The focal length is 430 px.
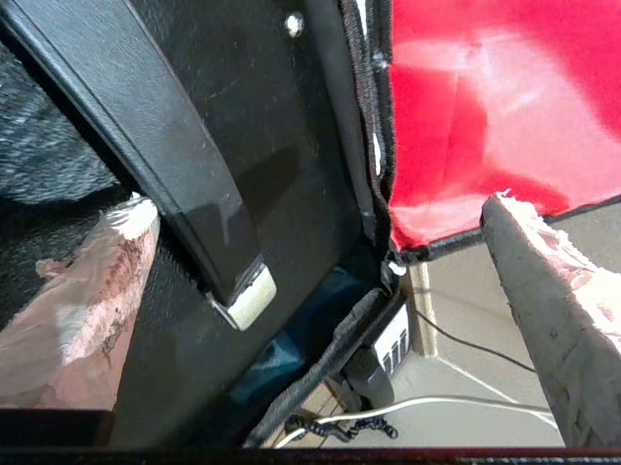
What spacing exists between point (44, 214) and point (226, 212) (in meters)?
0.061

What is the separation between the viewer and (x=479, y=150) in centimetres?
23.3

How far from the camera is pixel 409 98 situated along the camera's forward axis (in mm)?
213

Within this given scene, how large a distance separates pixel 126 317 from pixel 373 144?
6.24 inches

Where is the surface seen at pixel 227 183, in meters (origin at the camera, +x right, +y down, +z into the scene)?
(-0.031, -0.018, 0.154)

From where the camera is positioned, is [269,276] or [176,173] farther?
[269,276]

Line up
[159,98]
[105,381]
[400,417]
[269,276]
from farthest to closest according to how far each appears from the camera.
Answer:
1. [400,417]
2. [269,276]
3. [159,98]
4. [105,381]

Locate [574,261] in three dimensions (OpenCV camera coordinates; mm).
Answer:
(57, 6, 94)

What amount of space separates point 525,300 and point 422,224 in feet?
0.536

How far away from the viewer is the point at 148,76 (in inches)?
4.63

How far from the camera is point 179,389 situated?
0.195 m

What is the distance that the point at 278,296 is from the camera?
0.225 metres

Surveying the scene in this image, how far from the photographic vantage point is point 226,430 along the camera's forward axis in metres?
0.214

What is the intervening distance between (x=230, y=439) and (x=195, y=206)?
0.131 m

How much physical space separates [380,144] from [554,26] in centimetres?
9.0

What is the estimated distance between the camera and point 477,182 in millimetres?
248

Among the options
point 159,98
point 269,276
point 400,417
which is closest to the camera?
point 159,98

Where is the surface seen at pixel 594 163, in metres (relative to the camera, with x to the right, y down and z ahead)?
(0.156, -0.038, 0.240)

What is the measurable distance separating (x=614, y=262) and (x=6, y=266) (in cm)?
42.2

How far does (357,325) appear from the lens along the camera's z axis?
255mm

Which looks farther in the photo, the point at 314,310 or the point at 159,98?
the point at 314,310

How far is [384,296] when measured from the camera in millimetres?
268

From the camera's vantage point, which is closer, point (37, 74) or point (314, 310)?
point (37, 74)
